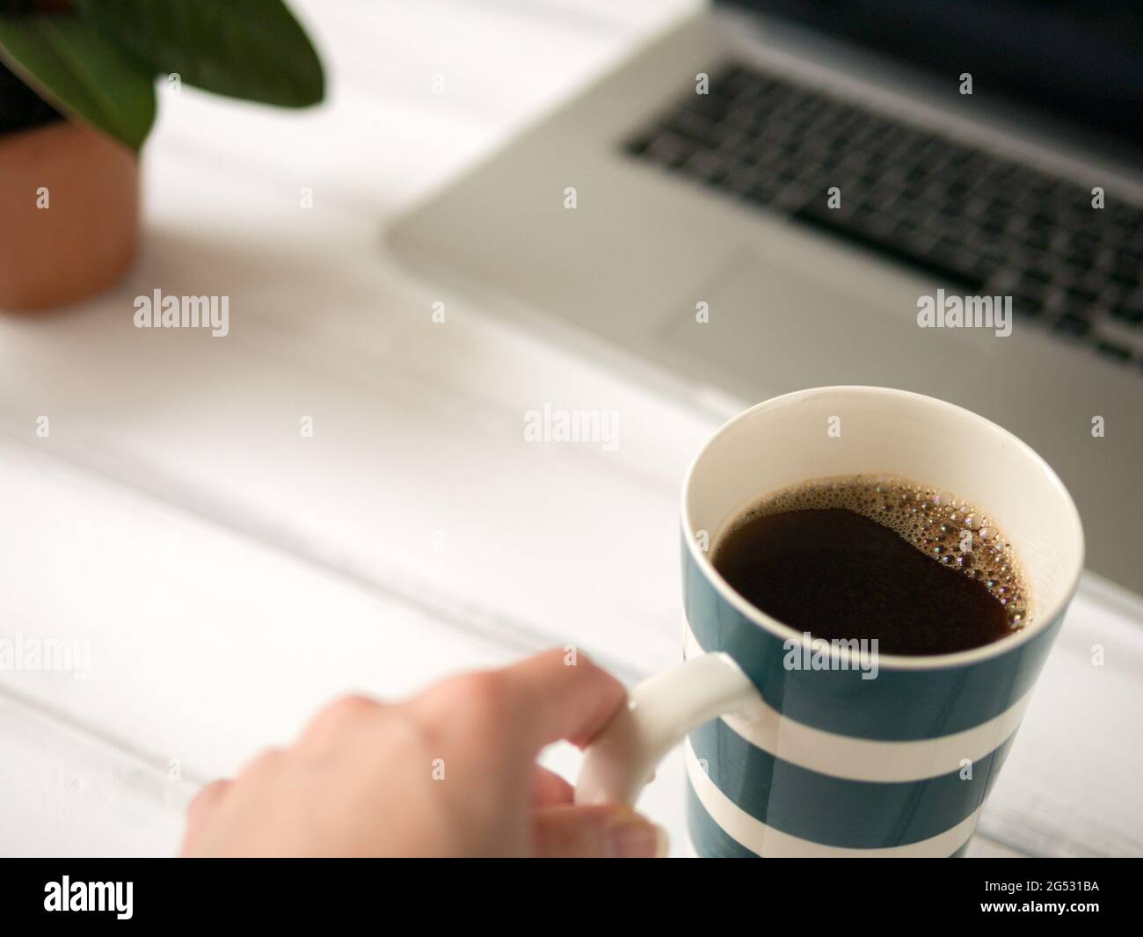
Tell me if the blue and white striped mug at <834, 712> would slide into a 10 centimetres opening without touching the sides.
yes
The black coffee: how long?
~7.2 centimetres
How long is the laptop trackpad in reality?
~11.6 centimetres
